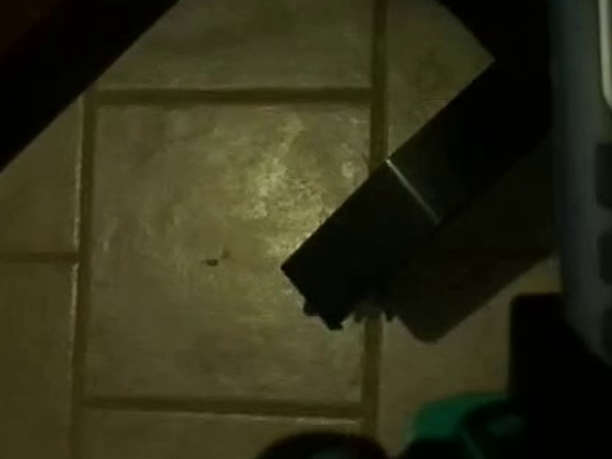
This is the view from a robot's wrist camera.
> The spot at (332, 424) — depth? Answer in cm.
Roughly 110 cm
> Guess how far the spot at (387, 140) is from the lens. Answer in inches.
Roughly 43 in
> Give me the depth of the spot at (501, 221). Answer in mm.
Roughly 1014 mm
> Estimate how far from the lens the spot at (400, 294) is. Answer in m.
Roughly 1.06 m
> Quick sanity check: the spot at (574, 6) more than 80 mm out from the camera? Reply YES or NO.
YES
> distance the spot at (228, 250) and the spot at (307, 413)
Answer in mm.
Roughly 179 mm
